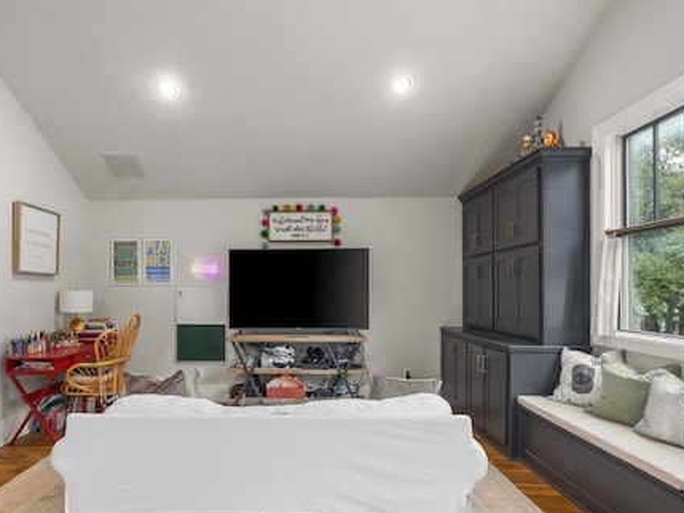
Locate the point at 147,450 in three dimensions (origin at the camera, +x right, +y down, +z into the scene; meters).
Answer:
(-0.78, 0.78, 1.98)

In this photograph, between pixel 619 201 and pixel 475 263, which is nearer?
pixel 619 201

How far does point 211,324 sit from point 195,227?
1.06 meters

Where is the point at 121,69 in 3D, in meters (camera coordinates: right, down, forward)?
(-1.74, -1.47, 4.04)

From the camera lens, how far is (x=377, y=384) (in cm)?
240

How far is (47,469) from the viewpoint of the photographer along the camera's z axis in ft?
10.4

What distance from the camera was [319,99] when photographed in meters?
4.41

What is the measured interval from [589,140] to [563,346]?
59.0 inches

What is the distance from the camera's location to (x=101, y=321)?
195 inches

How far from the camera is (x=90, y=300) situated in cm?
470

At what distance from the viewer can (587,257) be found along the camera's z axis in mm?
3767

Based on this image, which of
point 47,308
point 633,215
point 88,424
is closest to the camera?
point 88,424

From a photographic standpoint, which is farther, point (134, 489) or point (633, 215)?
point (633, 215)

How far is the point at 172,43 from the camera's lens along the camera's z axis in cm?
390

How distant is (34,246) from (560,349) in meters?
4.21

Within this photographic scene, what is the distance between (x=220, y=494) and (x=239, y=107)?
333 cm

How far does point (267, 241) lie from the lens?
549 cm

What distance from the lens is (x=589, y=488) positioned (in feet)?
9.10

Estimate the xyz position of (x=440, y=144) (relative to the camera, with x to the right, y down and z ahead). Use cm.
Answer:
(90, -102, 489)

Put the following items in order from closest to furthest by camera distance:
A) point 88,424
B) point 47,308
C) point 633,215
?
point 88,424
point 633,215
point 47,308

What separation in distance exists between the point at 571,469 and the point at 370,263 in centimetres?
301

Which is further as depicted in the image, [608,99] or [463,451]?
[608,99]

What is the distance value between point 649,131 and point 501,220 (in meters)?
1.26
